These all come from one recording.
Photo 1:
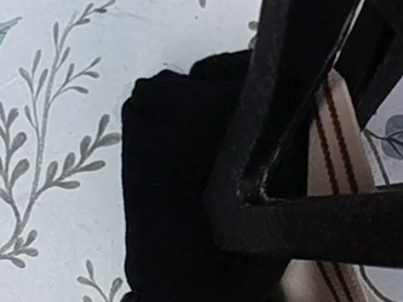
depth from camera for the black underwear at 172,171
101mm
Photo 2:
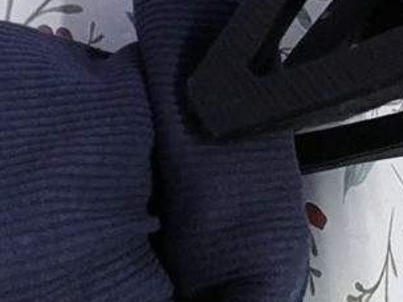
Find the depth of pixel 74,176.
81mm
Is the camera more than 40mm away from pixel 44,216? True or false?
true
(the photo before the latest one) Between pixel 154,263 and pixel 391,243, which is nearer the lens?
pixel 391,243
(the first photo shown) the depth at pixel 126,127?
106mm
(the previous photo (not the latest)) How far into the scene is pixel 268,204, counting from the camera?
76mm
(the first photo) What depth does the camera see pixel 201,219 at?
99mm
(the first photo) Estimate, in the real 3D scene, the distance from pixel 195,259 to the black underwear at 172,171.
22mm
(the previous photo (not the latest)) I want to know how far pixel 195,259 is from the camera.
97mm
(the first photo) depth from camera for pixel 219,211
92mm
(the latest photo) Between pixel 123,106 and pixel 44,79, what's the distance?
17mm
